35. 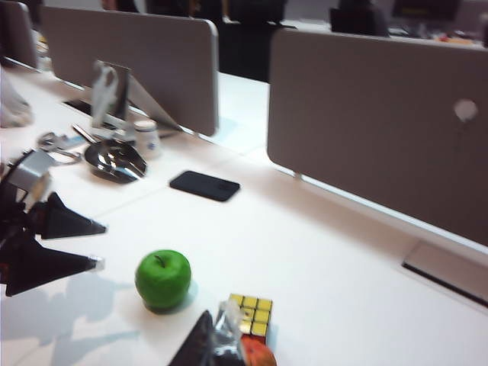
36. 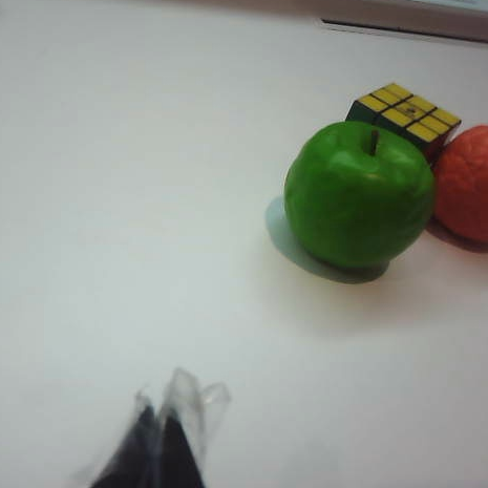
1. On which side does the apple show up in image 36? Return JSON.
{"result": "right"}
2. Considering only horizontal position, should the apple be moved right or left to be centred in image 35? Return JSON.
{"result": "right"}
